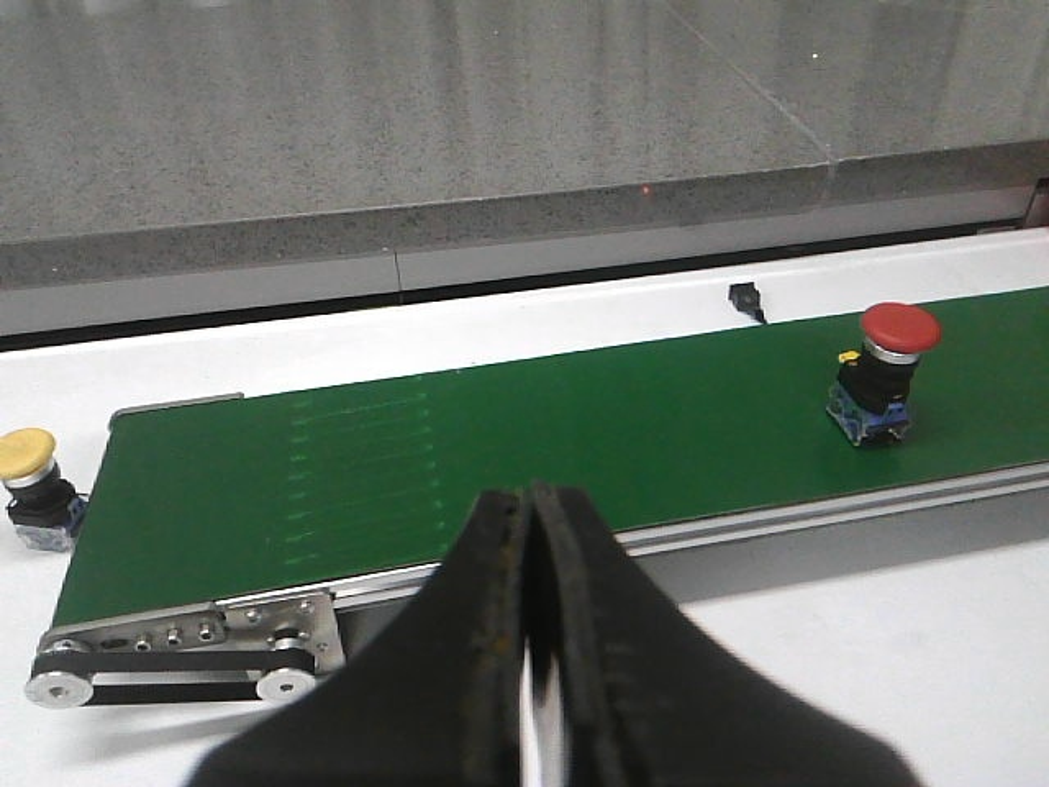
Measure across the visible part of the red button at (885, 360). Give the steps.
Actual size ≈ 8.1 cm
Endpoints: (853, 445), (907, 304)
Size in the image = √((907 − 853)² + (445 − 304)²) = 151 px
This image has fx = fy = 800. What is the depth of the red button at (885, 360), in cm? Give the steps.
Depth = focal length × actual size ÷ size in the image = 800 × 8.1 ÷ 151 = 42.9 cm
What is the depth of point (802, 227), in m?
0.719
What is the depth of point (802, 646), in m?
0.431
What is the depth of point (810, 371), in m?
0.497
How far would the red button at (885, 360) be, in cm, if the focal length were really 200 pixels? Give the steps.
Depth = focal length × actual size ÷ size in the image = 200 × 8.1 ÷ 151 = 10.7 cm
